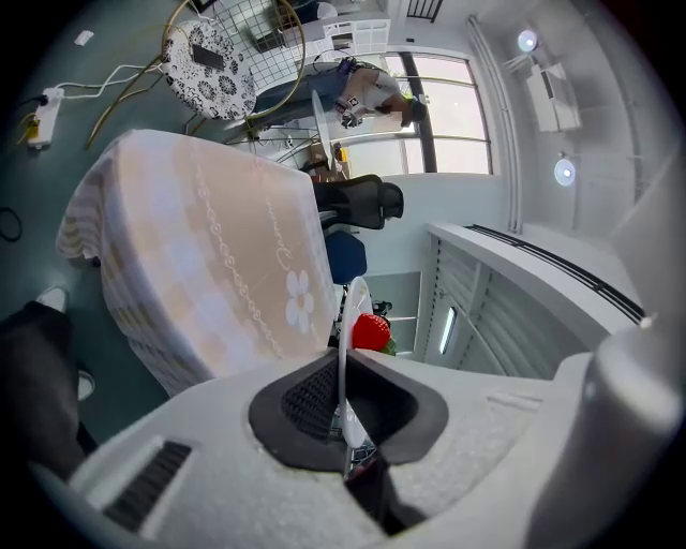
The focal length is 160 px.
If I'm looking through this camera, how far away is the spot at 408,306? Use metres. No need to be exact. 4.84 metres
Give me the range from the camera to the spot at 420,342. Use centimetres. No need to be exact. 536 centimetres
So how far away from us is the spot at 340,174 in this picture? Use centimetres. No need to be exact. 291 centimetres
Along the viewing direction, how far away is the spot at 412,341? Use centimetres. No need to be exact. 539 centimetres
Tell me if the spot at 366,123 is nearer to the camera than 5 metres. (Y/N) Y
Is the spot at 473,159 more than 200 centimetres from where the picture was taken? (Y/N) Y
